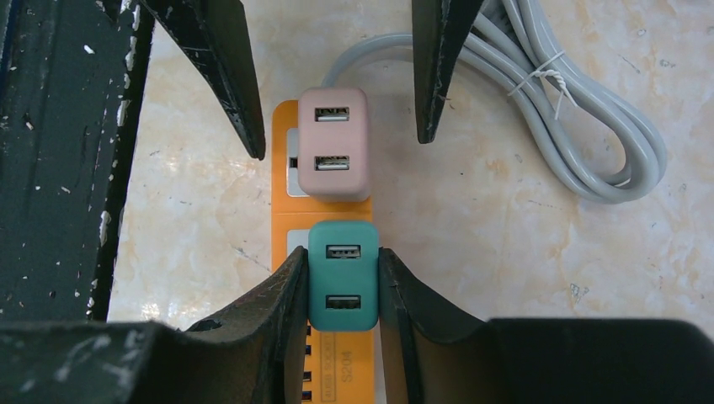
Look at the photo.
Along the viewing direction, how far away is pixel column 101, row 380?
It's roughly 3.0 cm from the lens.
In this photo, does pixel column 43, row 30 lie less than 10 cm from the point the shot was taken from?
No.
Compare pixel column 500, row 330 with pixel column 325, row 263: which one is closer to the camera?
It looks like pixel column 500, row 330 is nearer.
